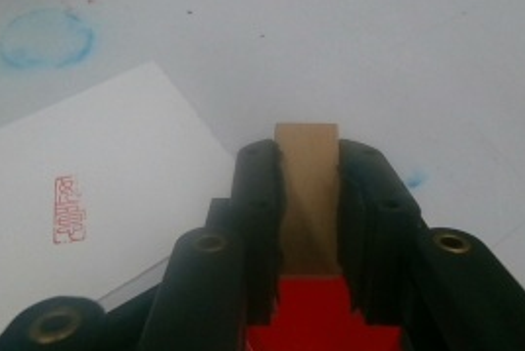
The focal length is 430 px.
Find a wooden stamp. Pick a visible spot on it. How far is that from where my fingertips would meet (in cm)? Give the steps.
Where the fingertips would meet: at (305, 189), depth ≈ 11.2 cm
Wooden stamp: at (308, 195), depth ≈ 9.8 cm
Ahead = object depth - fingertip depth = 9.8 - 11.2 = -1.4 cm
Right of the fingertips ≈ 0.0 cm
Down from the fingertips ≈ 0.1 cm
Distance = sqrt(ahead^2 + right^2 + down^2) = sqrt((-1.4)^2 + 0.0^2 + 0.1^2) = 1.4 cm
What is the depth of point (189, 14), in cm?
25.0
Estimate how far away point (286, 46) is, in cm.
24.7
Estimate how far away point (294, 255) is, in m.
0.095
